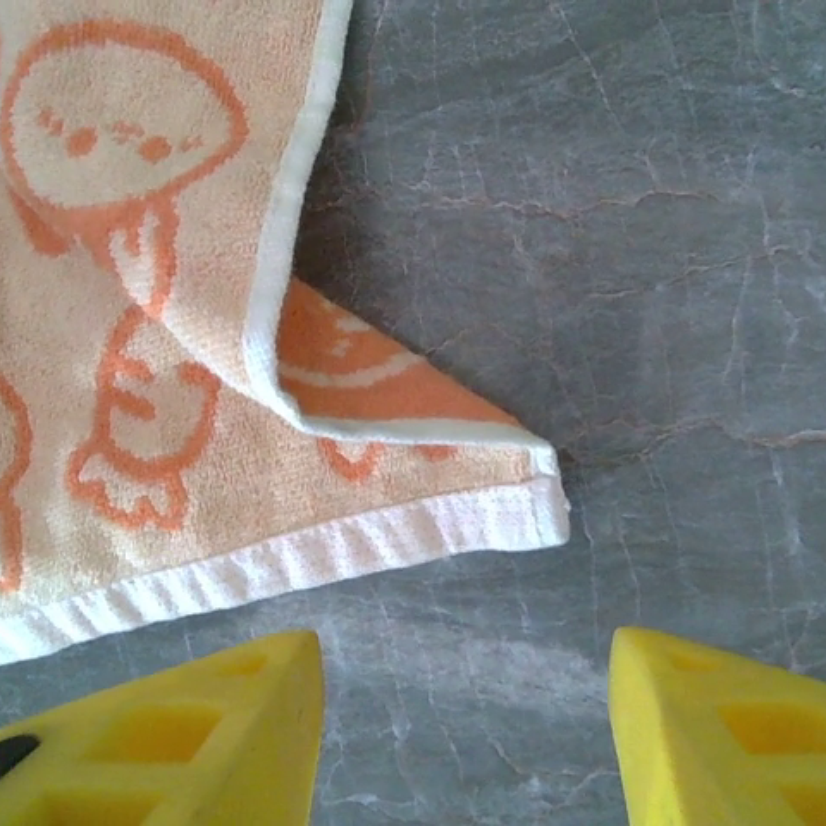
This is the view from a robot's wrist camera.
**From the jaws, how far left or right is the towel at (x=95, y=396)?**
left 9.2 centimetres

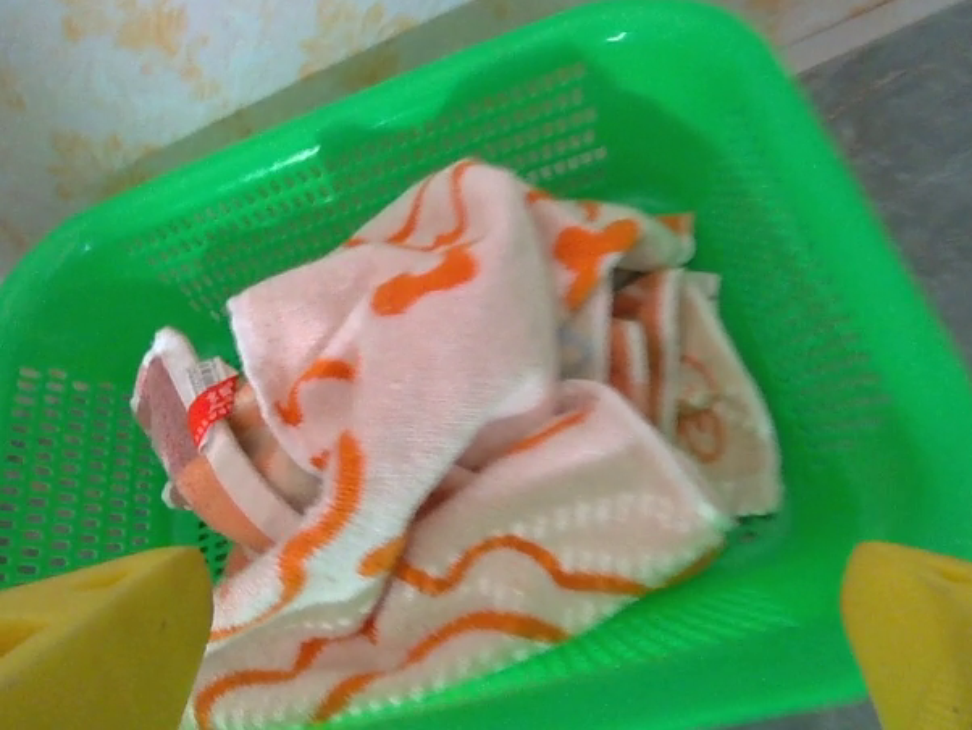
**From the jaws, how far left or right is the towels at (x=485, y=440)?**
left 1.4 centimetres

